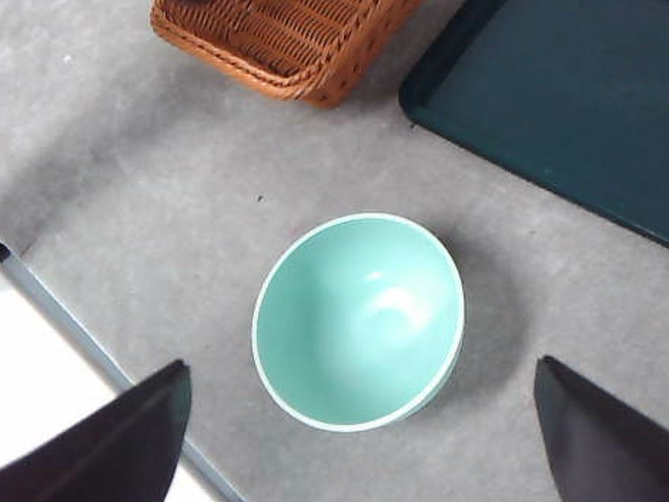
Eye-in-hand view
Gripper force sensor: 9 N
Operator: What is the Euclidean distance between the basket at (310, 12) and pixel (345, 438)? I need it in cm.
Robot: 33.1
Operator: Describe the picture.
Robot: An empty mint-green bowl sits on a grey surface between the gripper's fingers, with part of a brown woven basket and a dark tray behind it.
Operator: what's the real distance pixel (338, 198) to the dark tray at (624, 100)
I need it in cm.
Robot: 19.3
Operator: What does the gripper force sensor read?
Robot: The gripper force sensor reads 9 N.
Operator: Tell me the distance from the viewpoint to pixel (345, 438). I need it in cm.
Robot: 37.7
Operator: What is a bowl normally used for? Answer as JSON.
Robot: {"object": "bowl", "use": "holding food or liquid"}
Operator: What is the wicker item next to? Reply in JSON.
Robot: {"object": "wicker item", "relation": "next to", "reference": "dark tray"}
Operator: How far is pixel (351, 255) to pixel (575, 173)? I need it in cm.
Robot: 14.4
